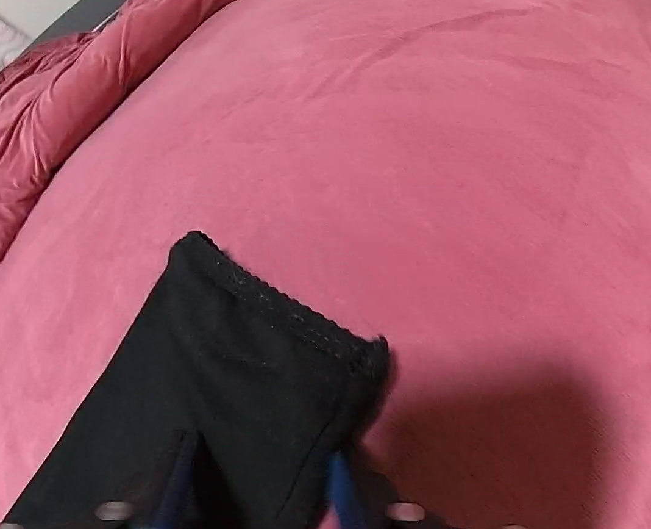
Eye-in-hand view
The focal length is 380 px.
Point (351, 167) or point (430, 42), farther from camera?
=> point (430, 42)
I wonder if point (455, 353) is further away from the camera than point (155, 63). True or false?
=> false
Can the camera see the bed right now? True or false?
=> true
